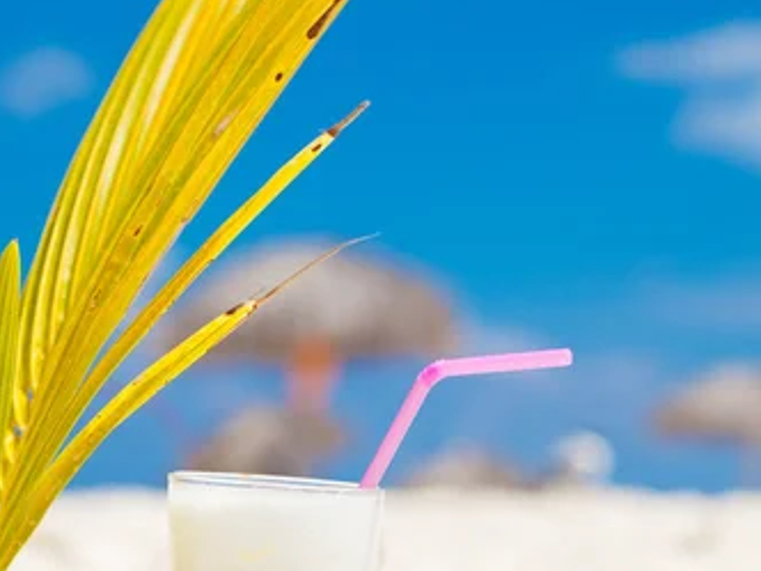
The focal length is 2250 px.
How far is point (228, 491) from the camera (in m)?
0.72
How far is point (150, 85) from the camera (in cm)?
74.3
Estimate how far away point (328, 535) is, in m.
0.73
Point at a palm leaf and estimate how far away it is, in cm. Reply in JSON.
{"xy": [269, 65], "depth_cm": 69.0}
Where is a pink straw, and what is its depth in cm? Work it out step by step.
Position in the image: (443, 374)
Edge pixels: (361, 482), (569, 349)
Size in the image = √((569 − 361)² + (482 − 349)²) = 247 px
Real size ≈ 8.0 cm
Distance = focal length × real size / size in the image = 2250 × 8.0 / 247 = 72.9 cm
